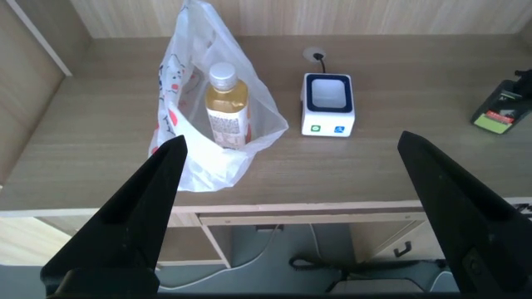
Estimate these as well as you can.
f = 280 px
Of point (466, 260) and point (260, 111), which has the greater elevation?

point (466, 260)

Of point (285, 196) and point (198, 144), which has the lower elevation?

point (285, 196)

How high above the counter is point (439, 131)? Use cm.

about 0.0 cm

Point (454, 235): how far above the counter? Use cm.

about 33.8 cm

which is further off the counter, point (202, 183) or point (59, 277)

point (59, 277)

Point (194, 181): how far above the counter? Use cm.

about 4.5 cm

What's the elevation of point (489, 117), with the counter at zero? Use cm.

about 3.1 cm

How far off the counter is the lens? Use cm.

about 42.9 cm

